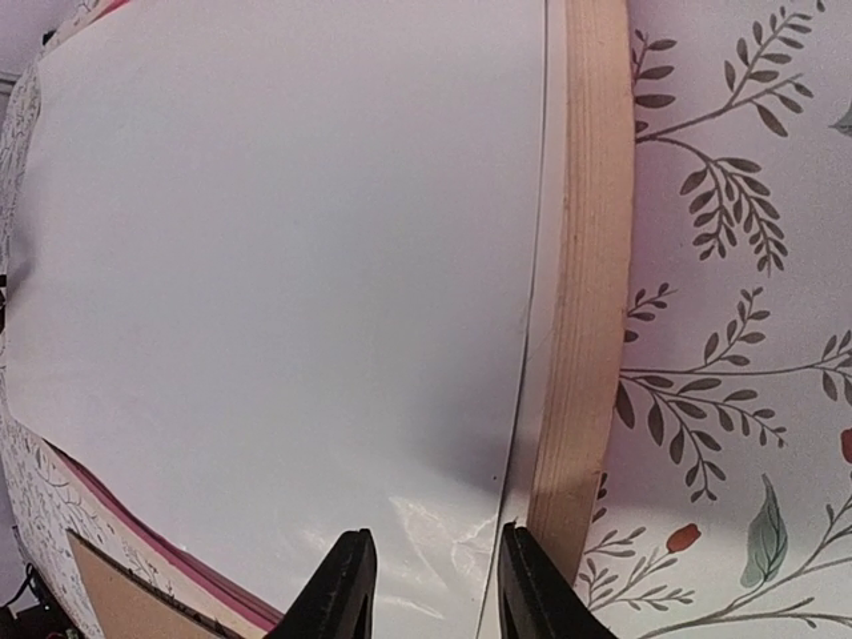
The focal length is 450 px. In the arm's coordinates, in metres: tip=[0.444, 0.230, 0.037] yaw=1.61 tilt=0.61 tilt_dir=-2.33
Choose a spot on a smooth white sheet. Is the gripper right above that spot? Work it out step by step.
Smooth white sheet: pixel (273, 236)
Where the gripper would land: (476, 505)
Error right in the picture ≈ -0.069 m
Error up in the picture ≈ 0.080 m
Picture right, in the arm's axes = (cos(yaw), sin(yaw)) = (cos(1.61), sin(1.61)) = (-0.039, 0.999)
Picture up, in the arm's axes = (-sin(yaw), cos(yaw)) = (-0.999, -0.039)
Move = error right * picture right + error up * picture up = -0.069 * (-0.039, 0.999) + 0.080 * (-0.999, -0.039) = (-0.077, -0.072) m
New position = tip + move = (0.444, 0.230) + (-0.077, -0.072) = (0.367, 0.158) m
Length of the move = sqrt((-0.077)^2 + (-0.072)^2) = 0.105 m
Lined up (within 0.02 m)? 0.105 >= 0.02, so no
